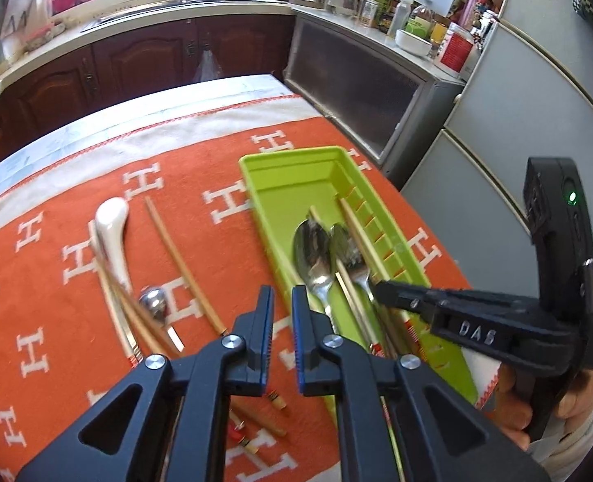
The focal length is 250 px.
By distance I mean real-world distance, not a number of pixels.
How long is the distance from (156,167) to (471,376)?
1.295 ft

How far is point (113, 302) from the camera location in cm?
17.2

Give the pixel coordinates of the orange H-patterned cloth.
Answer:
(45, 294)

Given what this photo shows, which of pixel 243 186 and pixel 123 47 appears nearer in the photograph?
pixel 243 186

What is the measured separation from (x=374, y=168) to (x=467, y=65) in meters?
0.54

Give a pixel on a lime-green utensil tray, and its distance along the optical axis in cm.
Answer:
(290, 157), 25.1 cm

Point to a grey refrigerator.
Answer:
(516,130)

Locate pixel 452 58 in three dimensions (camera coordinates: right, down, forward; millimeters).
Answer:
(438, -480, 449)

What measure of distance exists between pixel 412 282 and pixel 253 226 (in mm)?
161

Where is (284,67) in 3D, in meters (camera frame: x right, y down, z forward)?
(-0.044, -0.742, 0.892)

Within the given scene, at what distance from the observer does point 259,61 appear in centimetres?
81.3

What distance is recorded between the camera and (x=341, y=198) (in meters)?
0.28

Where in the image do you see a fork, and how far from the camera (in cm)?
(350, 249), 23.6 cm

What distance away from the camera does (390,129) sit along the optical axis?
2.080ft

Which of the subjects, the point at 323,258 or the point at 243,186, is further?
the point at 243,186

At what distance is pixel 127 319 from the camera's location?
17.0 centimetres

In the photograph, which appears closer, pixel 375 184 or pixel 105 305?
pixel 105 305

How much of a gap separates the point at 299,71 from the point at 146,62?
579 millimetres

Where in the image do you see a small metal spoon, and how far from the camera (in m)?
[153,302], 0.183 m

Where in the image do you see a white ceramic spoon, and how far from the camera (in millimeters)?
[112,228], 193 millimeters

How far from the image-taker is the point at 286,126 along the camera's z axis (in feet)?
1.14

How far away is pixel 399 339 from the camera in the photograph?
204 millimetres

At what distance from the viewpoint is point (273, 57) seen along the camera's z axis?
82.4 cm
